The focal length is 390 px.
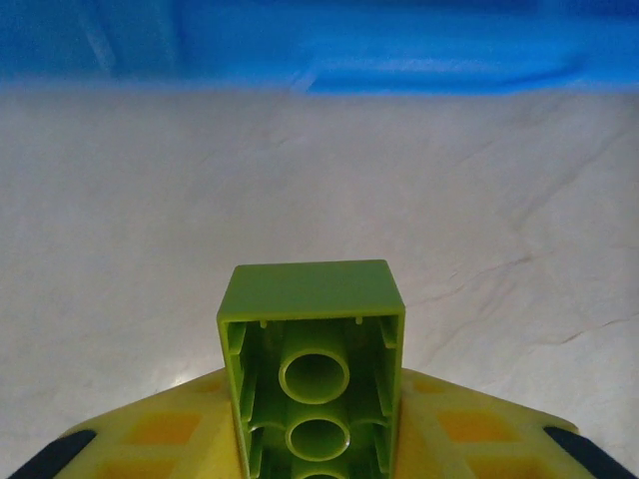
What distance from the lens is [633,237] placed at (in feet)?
0.614

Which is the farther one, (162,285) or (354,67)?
(162,285)

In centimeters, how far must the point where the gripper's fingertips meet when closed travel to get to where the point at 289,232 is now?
7.3

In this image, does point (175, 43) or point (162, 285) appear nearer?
point (175, 43)

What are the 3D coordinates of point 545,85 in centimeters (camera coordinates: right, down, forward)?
(6.7, -4.5, 11.2)

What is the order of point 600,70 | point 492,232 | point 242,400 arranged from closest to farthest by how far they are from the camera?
point 242,400, point 600,70, point 492,232

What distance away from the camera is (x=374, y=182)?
0.155 meters

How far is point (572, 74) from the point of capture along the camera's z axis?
0.103 m

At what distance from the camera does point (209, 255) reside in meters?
0.149

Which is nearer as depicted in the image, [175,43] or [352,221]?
[175,43]

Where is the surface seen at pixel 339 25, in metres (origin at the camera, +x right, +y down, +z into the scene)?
(0.006, -0.048, 0.086)

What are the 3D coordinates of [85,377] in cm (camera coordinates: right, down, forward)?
(-8.9, 5.3, 15.1)

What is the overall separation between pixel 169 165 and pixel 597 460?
0.137 metres

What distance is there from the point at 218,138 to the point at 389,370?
0.333 ft

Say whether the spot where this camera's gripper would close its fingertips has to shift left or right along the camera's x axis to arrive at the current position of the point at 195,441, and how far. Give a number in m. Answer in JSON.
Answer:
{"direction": "left", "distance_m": 0.019}

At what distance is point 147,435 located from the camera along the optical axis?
0.227 ft

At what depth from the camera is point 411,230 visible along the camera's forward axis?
0.163m

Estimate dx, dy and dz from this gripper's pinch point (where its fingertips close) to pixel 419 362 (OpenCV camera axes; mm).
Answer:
(48, 21, 88)

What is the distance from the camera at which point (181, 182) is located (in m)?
0.141

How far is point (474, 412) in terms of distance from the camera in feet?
0.228

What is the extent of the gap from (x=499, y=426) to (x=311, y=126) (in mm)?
113

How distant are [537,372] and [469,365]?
1.58 inches

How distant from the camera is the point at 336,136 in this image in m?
0.148

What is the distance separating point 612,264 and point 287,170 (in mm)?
165

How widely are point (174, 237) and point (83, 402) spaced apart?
0.077 meters

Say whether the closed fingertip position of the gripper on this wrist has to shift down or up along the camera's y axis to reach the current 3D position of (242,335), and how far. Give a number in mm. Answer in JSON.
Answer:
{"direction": "up", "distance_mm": 18}

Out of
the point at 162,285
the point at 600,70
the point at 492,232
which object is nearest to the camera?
the point at 600,70
